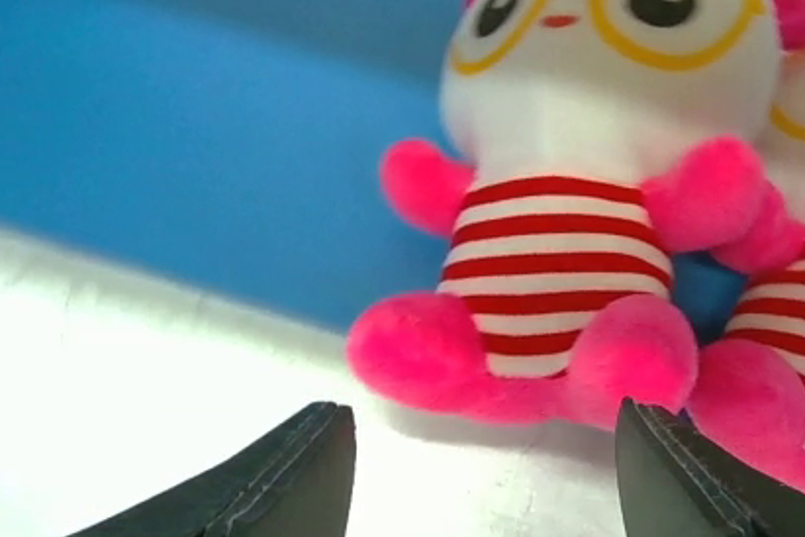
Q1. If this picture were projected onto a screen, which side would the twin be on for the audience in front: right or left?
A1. Right.

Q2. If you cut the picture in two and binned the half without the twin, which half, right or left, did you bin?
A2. Left.

